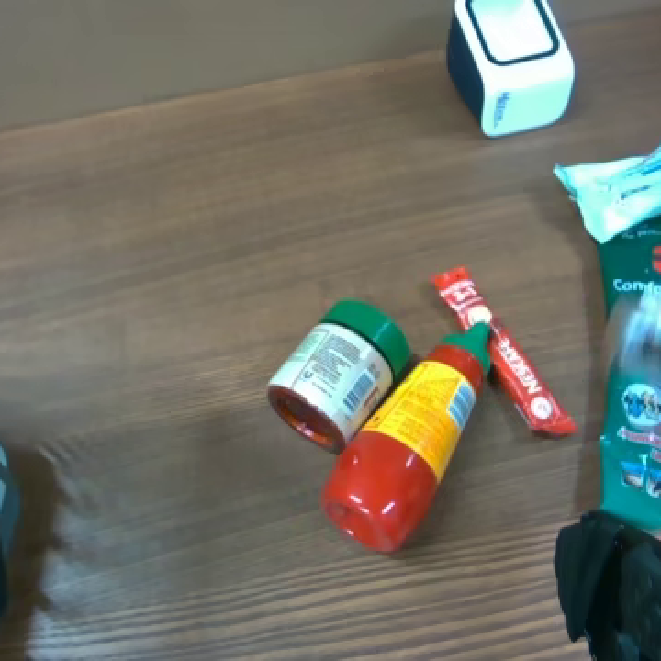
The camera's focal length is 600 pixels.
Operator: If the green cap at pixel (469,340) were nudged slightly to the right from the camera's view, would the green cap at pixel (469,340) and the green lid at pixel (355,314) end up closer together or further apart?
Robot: further apart
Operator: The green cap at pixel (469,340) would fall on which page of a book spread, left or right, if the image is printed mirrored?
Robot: left
